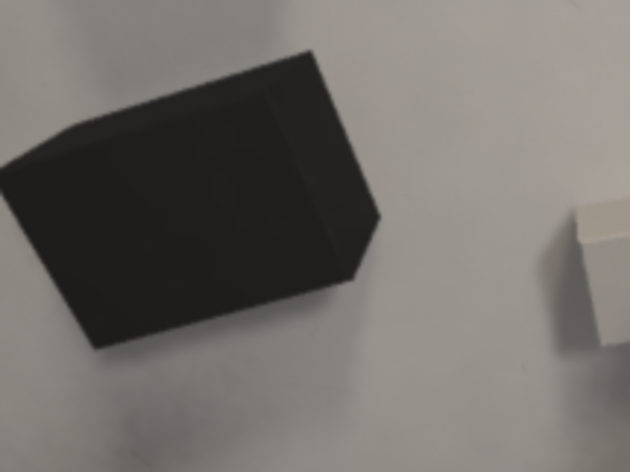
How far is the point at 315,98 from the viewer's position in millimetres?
198

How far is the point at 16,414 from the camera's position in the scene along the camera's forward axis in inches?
11.21

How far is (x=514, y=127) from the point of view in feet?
0.654

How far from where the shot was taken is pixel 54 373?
0.898ft

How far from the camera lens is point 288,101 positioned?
7.20 inches

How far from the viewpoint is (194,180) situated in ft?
0.619

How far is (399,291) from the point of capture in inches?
9.08
